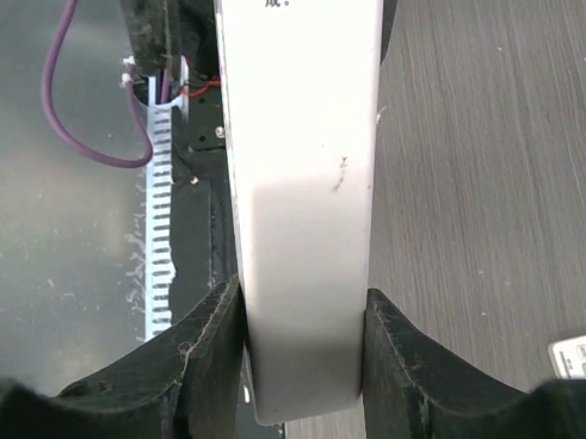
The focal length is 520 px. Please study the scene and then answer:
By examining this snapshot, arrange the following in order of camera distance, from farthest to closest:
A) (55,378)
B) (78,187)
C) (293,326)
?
(78,187)
(55,378)
(293,326)

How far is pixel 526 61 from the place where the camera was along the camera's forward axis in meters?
0.453

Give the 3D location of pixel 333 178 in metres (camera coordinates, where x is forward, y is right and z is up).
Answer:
(0.104, 0.008, 0.008)

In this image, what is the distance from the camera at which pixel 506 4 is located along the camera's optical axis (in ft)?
1.543

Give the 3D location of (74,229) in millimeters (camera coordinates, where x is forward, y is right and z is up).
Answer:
(524, -218, -10)

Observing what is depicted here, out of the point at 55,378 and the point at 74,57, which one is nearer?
the point at 55,378

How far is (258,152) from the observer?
0.099 m

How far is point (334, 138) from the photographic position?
0.100 meters

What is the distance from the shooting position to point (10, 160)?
22.16 inches

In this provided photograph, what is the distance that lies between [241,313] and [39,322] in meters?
0.458

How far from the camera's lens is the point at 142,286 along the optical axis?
492mm

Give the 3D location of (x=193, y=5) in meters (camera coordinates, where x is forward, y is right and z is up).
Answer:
(0.391, -0.073, 0.159)

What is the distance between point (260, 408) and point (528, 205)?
1.196ft

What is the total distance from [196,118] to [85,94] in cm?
13.9

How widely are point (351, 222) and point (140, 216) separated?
1.414ft

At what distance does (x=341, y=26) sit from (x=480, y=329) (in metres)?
0.374

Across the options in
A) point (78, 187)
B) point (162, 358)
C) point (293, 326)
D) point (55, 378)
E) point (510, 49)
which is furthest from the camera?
point (78, 187)

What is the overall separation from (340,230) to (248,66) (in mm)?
39

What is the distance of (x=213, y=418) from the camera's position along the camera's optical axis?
0.304ft

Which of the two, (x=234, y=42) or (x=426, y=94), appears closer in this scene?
(x=234, y=42)

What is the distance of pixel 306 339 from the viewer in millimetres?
121

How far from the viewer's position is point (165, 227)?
0.500 meters
